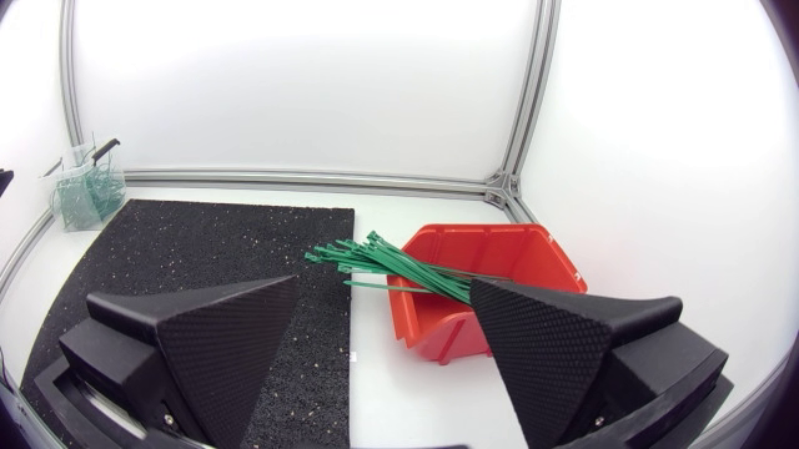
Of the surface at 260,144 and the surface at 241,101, the surface at 260,144 is lower.
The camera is 341 mm above the tabletop.
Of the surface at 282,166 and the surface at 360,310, the surface at 282,166 is higher.
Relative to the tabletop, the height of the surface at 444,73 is 282 mm.
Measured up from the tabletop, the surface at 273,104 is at 188 mm.
